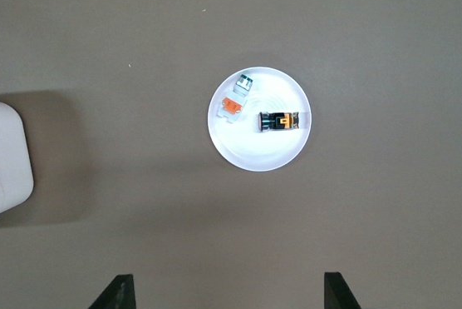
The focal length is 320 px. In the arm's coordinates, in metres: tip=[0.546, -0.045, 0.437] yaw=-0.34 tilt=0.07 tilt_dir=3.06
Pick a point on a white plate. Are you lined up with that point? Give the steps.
White plate: at (253, 150)
Where the gripper would land: (257, 163)
Gap right in the picture: about -0.008 m
Gap up in the picture: about 0.023 m
Picture right, in the arm's axes = (cos(yaw), sin(yaw)) = (cos(-0.34), sin(-0.34)) = (0.943, -0.333)
Picture up, in the arm's axes = (-sin(yaw), cos(yaw)) = (0.333, 0.943)
Move = gap right * picture right + gap up * picture up = -0.008 * (0.943, -0.333) + 0.023 * (0.333, 0.943) = (0.000, 0.024) m
New position = tip + move = (0.546, -0.045) + (0.000, 0.024) = (0.546, -0.021) m
Distance to move = sqrt(0.000^2 + 0.024^2) = 0.024 m
Lined up (within 0.02 m)? 0.024 >= 0.02, so no
